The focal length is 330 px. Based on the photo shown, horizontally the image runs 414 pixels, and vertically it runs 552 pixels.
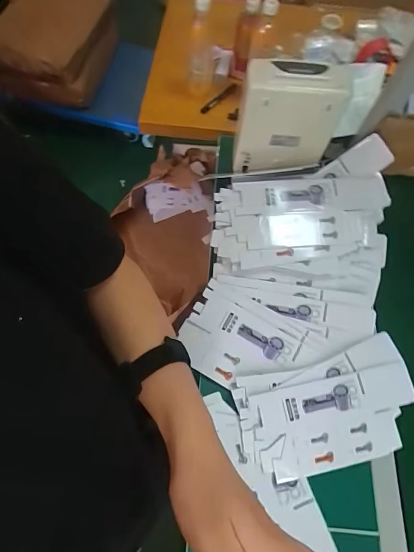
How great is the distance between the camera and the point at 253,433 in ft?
1.87

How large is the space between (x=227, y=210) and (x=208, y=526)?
1.659 feet

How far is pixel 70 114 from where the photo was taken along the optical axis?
5.477 feet

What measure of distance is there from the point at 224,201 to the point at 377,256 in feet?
1.07

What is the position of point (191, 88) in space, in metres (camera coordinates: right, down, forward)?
(-0.043, -0.520, 0.897)

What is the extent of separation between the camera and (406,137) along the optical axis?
0.68 metres

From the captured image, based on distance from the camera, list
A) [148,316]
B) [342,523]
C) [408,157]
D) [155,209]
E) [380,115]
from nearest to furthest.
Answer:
[148,316] → [342,523] → [380,115] → [408,157] → [155,209]

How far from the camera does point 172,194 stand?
1489mm

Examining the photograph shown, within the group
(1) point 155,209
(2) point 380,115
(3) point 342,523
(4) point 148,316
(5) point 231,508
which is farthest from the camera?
(1) point 155,209

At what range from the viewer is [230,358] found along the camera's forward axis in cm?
60.7

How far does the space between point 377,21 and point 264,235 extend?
31.79 inches

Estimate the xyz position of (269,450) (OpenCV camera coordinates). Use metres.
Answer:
(0.104, 0.288, 0.561)

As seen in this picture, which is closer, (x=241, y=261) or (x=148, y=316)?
(x=148, y=316)

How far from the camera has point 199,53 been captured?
83.4 cm

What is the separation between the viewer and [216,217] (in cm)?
65.1

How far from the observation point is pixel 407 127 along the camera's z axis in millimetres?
656

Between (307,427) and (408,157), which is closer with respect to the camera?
(307,427)

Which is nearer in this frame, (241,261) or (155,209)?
(241,261)

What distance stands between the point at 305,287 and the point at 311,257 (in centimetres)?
6.0

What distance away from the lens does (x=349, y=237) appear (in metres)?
0.63

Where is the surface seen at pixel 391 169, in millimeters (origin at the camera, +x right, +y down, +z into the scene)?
(441, -256, 793)

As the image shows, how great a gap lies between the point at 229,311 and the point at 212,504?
15.30 inches

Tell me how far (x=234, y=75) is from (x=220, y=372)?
2.612ft
